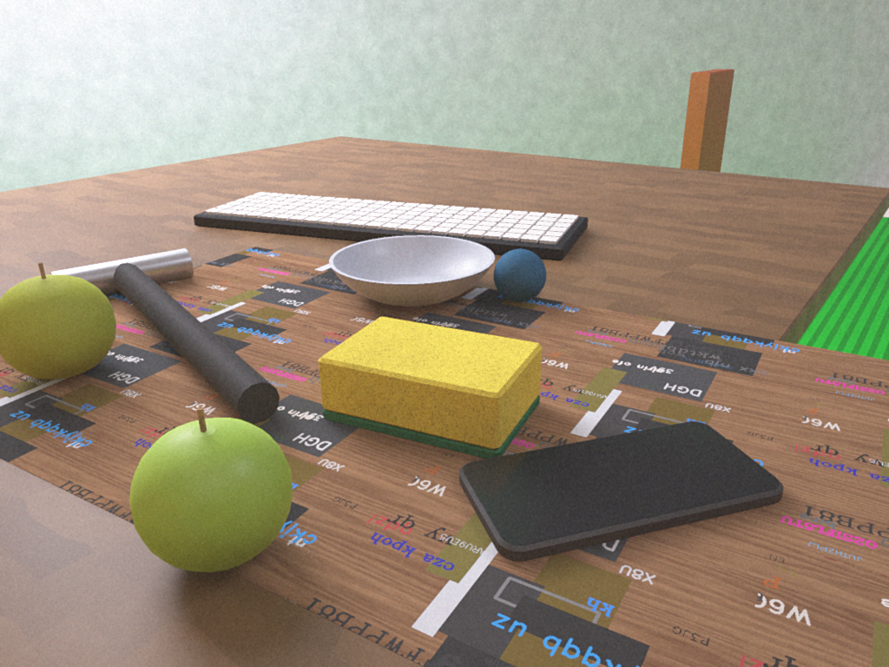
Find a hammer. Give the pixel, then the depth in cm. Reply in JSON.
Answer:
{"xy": [184, 327], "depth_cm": 47.0}

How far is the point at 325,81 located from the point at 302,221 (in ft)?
7.42

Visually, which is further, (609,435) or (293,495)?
(609,435)

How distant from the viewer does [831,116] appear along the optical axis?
3.97 metres

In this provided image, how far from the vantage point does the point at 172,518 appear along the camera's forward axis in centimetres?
26.0

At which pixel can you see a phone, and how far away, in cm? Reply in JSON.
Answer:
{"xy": [612, 489], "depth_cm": 32.5}

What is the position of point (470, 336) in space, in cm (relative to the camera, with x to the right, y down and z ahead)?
(1.6, 0.2, 41.4)

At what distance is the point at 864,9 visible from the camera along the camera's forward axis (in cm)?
379.0

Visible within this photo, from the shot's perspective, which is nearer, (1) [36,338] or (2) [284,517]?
(2) [284,517]

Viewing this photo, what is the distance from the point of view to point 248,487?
0.27 m

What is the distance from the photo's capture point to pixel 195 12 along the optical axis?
257.1cm

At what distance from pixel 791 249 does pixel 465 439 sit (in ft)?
1.63

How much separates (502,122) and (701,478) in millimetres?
3049

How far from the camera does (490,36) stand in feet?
9.96

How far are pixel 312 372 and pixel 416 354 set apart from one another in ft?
0.33

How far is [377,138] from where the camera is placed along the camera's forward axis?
9.842 ft

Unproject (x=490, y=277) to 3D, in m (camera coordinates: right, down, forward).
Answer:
(0.042, -0.051, 0.637)

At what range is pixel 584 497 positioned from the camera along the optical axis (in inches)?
12.59

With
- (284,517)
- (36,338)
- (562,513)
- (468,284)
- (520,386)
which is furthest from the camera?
(468,284)
